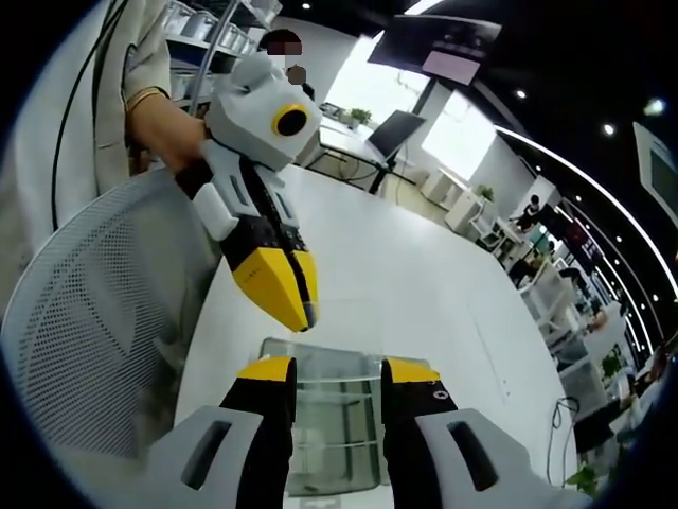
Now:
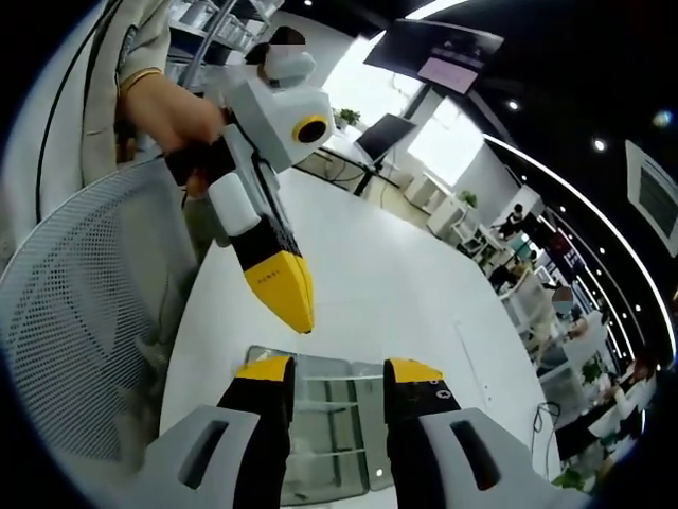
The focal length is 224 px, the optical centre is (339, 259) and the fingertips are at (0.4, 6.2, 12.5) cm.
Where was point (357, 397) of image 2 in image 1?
[371, 388]
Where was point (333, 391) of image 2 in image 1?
[347, 383]
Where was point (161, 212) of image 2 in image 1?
[177, 215]
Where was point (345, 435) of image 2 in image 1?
[359, 427]
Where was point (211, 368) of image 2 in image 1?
[229, 363]
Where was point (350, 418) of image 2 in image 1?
[363, 410]
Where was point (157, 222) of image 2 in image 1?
[173, 224]
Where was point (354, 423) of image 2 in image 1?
[367, 415]
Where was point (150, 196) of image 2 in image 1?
[166, 201]
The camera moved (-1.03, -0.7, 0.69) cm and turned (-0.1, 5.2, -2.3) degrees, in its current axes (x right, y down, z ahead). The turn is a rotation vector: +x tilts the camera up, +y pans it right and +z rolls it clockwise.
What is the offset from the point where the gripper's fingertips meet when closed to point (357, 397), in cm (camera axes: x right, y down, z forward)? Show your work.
In image 1: (371, 388)
Lens distortion: too large to triangulate
Estimated depth ≈ 22.5 cm
Right of the camera ≈ 2.1 cm
Down from the camera ≈ 16.0 cm
Offset = (right, down, depth) − fingertips = (2.1, 16.0, 22.5) − (0.4, 6.2, 12.5) = (1.7, 9.8, 10.0) cm
Between the fingers? no
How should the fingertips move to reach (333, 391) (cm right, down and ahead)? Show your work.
In image 1: (347, 383)
Lens distortion: too large to triangulate
Estimated depth ≈ 23.9 cm
Right of the camera ≈ -0.8 cm
Down from the camera ≈ 16.1 cm
Offset = (right, down, depth) − fingertips = (-0.8, 16.1, 23.9) − (0.4, 6.2, 12.5) = (-1.2, 9.9, 11.4) cm
Between the fingers? no
